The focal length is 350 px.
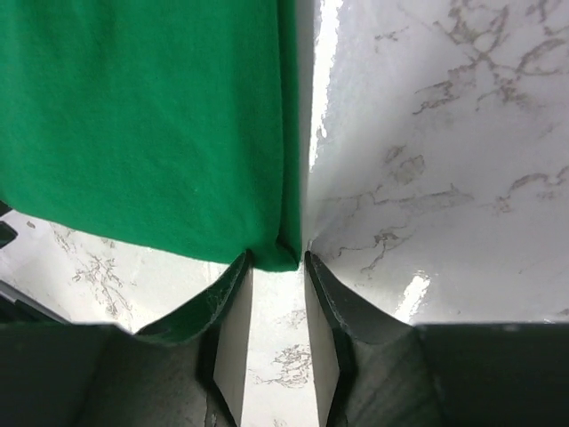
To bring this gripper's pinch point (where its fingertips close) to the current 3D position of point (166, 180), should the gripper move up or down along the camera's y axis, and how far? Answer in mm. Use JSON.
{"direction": "up", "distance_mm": 36}

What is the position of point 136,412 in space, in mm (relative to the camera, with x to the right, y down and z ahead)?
(-17, 23, 40)

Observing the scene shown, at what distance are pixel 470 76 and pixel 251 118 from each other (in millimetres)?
67

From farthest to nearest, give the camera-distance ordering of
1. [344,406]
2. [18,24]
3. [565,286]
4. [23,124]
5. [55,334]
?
[23,124] > [18,24] > [565,286] > [344,406] > [55,334]

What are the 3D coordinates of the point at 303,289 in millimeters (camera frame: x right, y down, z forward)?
(10, 35, 164)

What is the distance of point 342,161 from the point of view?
120 millimetres

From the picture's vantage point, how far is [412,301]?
13.9cm

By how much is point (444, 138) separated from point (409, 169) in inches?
0.56

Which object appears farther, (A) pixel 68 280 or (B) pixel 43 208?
(A) pixel 68 280

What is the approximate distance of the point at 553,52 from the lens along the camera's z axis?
0.080 meters

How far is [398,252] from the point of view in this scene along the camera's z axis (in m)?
0.129

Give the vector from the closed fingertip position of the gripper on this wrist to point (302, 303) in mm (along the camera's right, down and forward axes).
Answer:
(12, 23, 21)

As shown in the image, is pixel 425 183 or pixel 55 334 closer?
pixel 55 334

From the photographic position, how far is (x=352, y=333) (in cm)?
6.9

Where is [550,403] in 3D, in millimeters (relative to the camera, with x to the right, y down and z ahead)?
(23, 16, 30)

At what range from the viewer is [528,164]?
0.095 m

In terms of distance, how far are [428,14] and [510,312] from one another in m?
0.102

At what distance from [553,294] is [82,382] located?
13.3 centimetres

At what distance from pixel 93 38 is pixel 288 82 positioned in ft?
0.255

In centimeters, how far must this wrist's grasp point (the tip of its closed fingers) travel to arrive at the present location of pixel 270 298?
3.8

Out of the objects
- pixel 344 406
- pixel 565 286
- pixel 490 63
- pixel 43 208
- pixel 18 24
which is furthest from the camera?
pixel 43 208

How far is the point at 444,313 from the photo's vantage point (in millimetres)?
134

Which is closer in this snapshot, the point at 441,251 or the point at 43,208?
the point at 441,251

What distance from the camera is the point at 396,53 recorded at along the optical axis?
95 mm

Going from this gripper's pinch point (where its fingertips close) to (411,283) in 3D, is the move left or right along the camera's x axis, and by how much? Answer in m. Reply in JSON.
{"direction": "right", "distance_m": 0.052}

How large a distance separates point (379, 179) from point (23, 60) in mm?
155

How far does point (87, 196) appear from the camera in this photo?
0.171 metres
